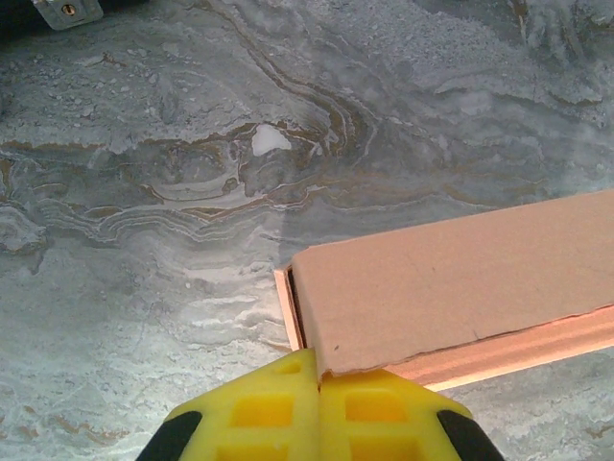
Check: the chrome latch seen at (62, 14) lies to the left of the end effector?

Yes.

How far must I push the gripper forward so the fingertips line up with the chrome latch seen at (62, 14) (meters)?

0.135

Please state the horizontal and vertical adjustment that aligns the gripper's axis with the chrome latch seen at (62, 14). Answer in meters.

left 0.122; up 0.088

